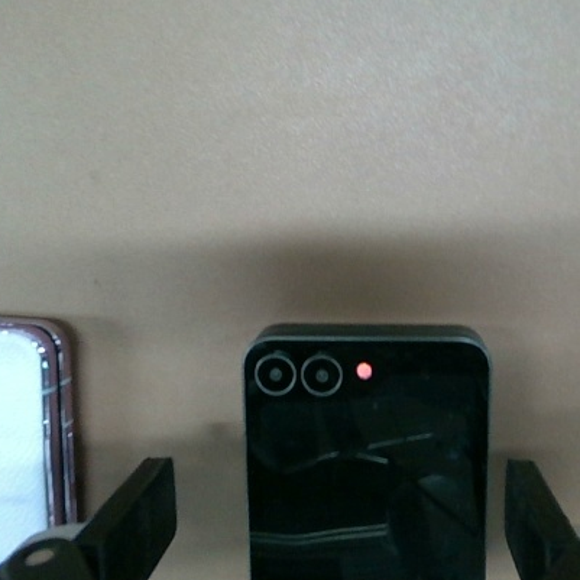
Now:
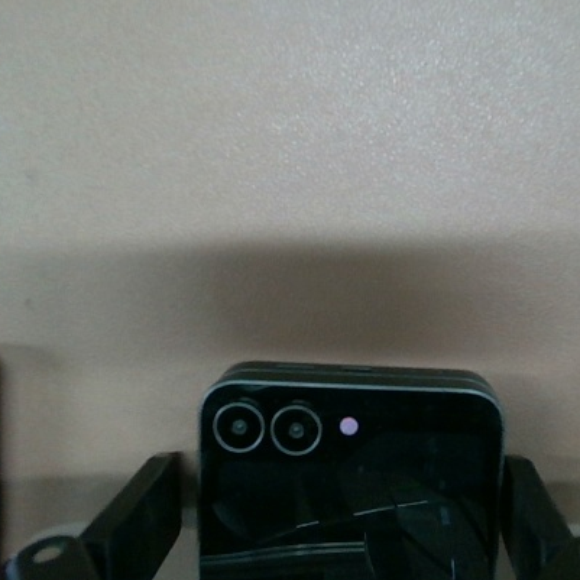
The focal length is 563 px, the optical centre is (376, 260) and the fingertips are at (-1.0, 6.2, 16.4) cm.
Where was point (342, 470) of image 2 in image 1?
[359, 407]
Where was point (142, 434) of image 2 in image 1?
[194, 386]
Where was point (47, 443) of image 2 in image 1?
[116, 396]
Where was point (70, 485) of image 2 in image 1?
[137, 431]
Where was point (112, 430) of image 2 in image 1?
[169, 384]
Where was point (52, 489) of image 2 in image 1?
[123, 434]
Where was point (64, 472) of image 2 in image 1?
[131, 420]
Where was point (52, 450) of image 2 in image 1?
[121, 402]
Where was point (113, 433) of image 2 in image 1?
[170, 386]
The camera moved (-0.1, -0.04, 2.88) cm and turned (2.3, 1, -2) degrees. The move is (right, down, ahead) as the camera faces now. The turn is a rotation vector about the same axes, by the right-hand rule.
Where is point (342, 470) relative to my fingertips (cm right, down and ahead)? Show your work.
Match in image 1: (359, 407)
Lens distortion: small
With the camera's turn undone = (359, 407) rotated by (-2.3, -1, 2) degrees = (343, 431)
Parallax in y = 431 - 470 = -39 px
Pixels from centre = 431 - 260 = 171 px
Depth = (focal length × move down - pixels from centre × move ahead) / parallax = (563 × (-0.04) - 171 × 2.88) / (-39) = (-22.52 - 492.48) / (-39) = -515 / (-39) = 13.2 cm
Right of the camera = (x - centre x) × depth / focal length = (342 - 376) × 13.2 / 563 = -0.8 cm
Down from the camera = (y - centre y) × depth / focal length = (470 - 260) × 13.2 / 563 = 4.9 cm
Offset = (right, down, depth) - fingertips = (-0.8, 4.9, 13.2) - (-1.0, 6.2, 16.4) = (0.2, -1.3, -3.2) cm
Between the fingers? maybe
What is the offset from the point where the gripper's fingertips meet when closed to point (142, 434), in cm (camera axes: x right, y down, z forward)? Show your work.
Match in image 1: (194, 386)
Lens distortion: small
With the camera's turn undone = (194, 386) rotated by (-2.3, -1, 2) degrees = (176, 404)
Parallax in x = 176 - 142 = 34 px
Pixels from centre = 176 - 376 = -200 px
Depth = (focal length × move right - pixels from centre × move ahead) / parallax = (563 × (-0.1) - (-200) × 2.88) / 34 = (-56.3 - (-576)) / 34 = 519.7 / 34 = 15.3 cm
Right of the camera = (x - centre x) × depth / focal length = (142 - 376) × 15.3 / 563 = -6.4 cm
Down from the camera = (y - centre y) × depth / focal length = (434 - 260) × 15.3 / 563 = 4.7 cm
Offset = (right, down, depth) - fingertips = (-6.4, 4.7, 15.3) - (-1.0, 6.2, 16.4) = (-5.4, -1.5, -1.1) cm
Between the fingers? no
